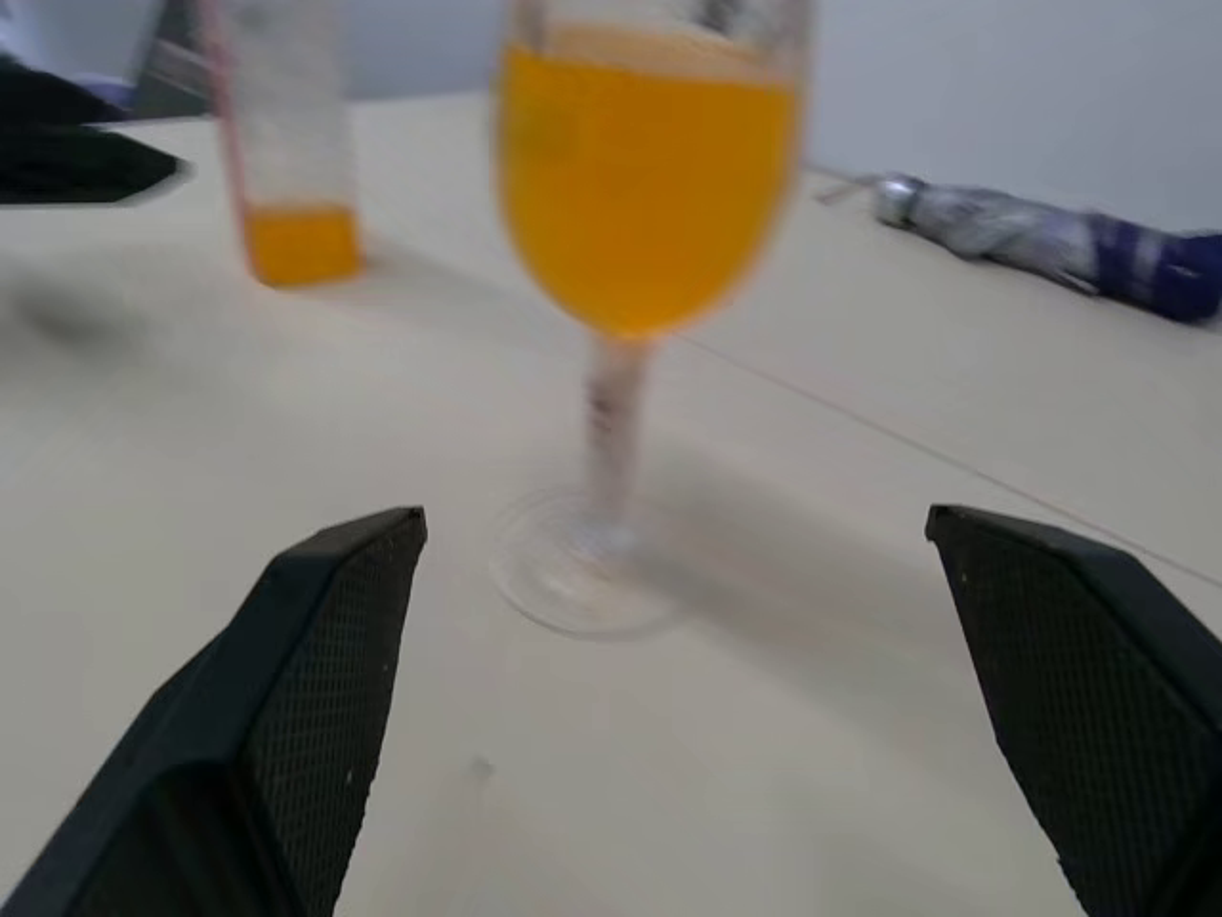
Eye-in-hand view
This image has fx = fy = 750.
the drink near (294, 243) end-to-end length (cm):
5.5
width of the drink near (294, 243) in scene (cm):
3.8
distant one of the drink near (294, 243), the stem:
drink
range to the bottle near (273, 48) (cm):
33.4
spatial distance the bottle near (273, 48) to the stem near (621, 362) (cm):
26.5
